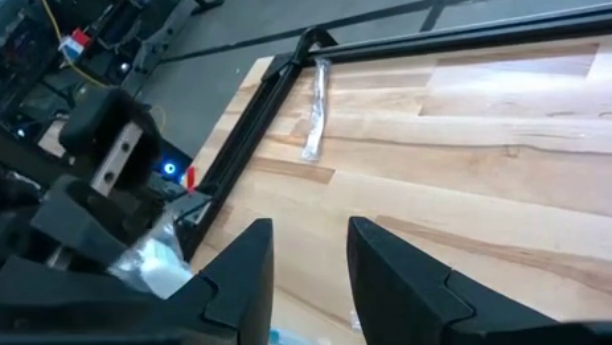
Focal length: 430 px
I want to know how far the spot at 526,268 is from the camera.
0.355 metres
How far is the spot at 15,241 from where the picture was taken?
0.191 metres
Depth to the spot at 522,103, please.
0.439 metres
